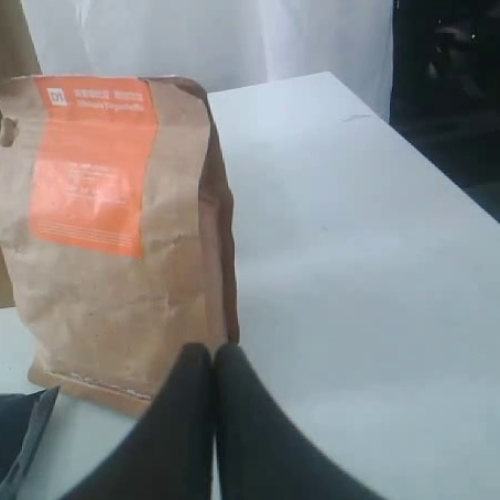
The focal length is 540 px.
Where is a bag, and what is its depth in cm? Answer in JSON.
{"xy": [110, 203], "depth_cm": 26.6}
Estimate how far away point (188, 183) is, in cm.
24.3
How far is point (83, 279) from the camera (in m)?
0.293
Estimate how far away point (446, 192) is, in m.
0.457
